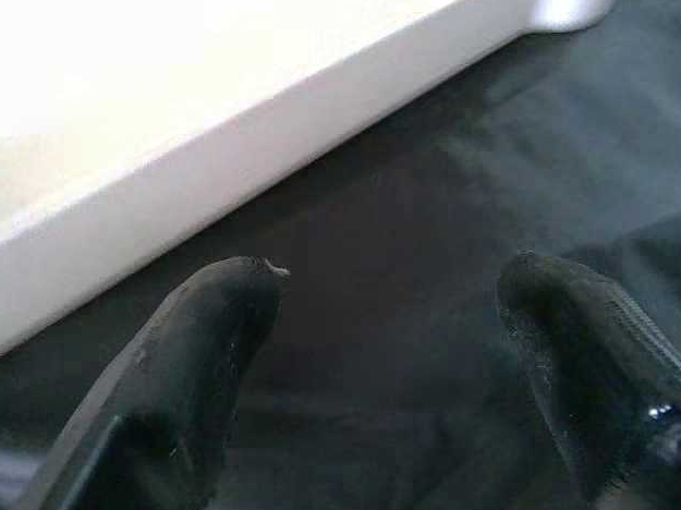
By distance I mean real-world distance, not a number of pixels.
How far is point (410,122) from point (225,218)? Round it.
Roughly 3 inches in a straight line.
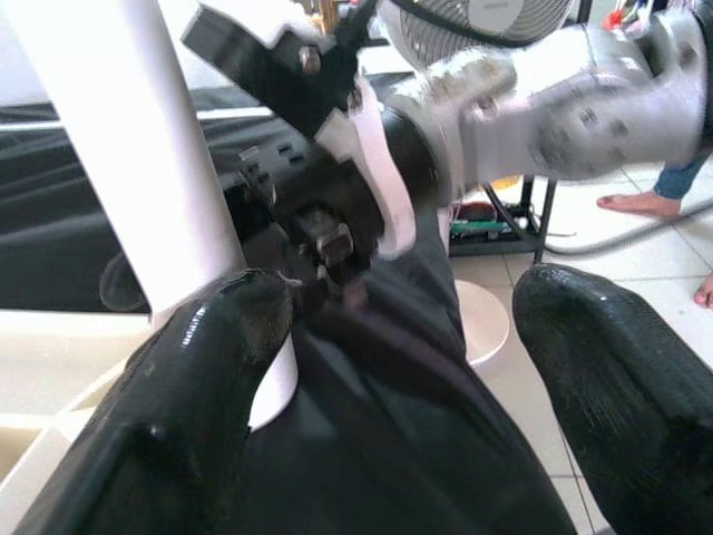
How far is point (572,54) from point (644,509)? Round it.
Roughly 7 inches in a straight line.
